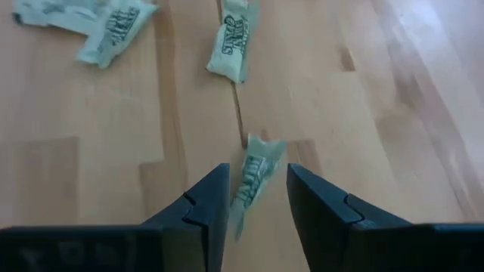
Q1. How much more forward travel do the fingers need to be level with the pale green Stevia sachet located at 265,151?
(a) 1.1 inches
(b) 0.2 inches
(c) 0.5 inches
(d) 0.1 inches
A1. a

